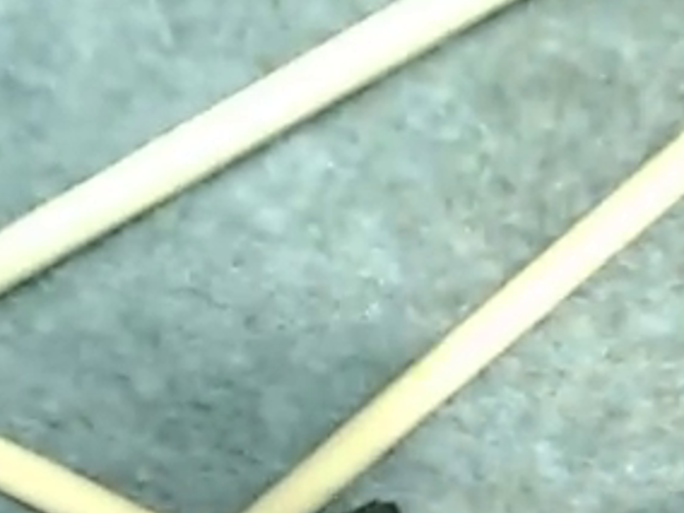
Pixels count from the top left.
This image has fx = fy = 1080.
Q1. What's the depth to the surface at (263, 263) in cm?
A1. 13.4 cm

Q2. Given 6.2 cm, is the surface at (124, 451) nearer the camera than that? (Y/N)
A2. N

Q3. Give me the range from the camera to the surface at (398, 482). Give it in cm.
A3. 13.9 cm

